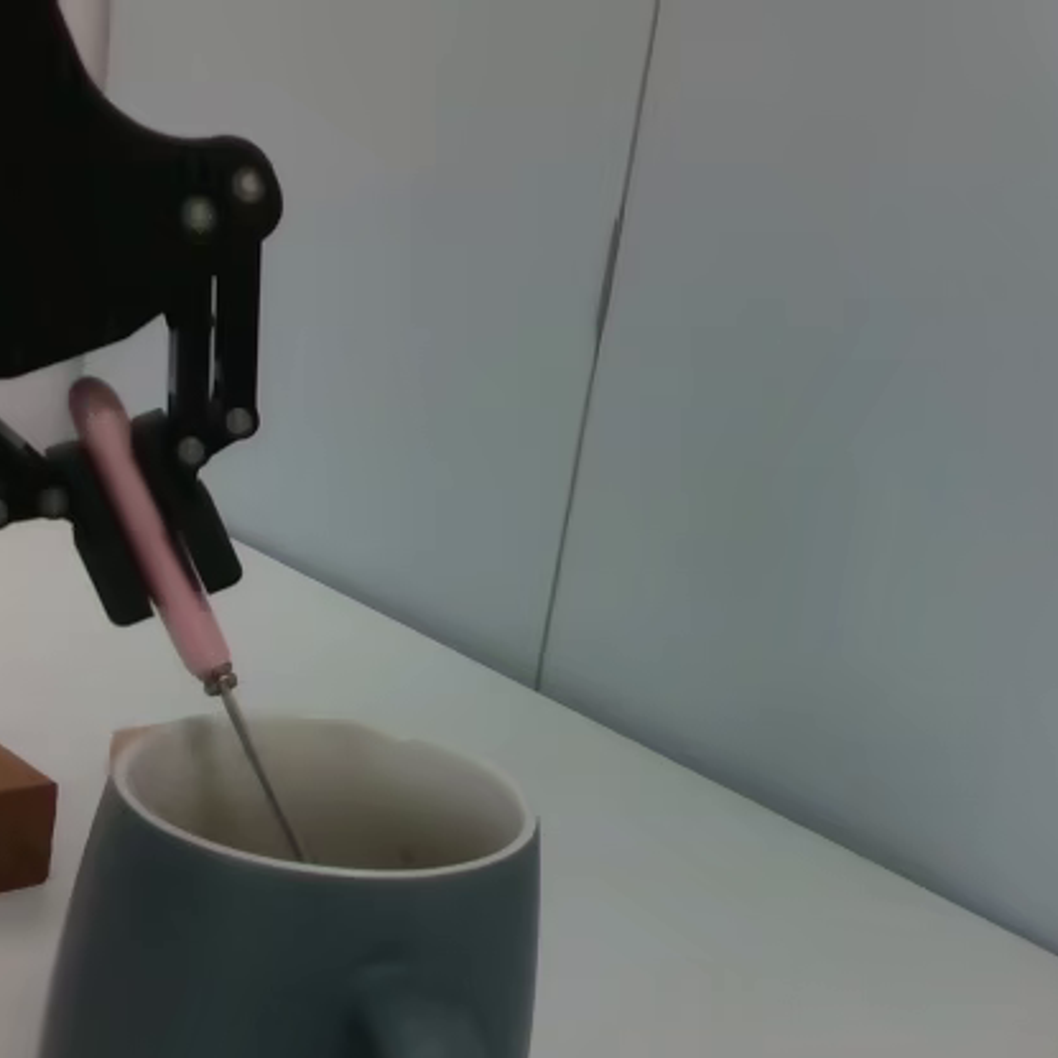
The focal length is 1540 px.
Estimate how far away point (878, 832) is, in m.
0.562
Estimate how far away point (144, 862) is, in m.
0.264
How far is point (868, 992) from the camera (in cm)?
45.2
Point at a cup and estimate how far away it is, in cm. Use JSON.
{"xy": [281, 995], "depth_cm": 25.6}
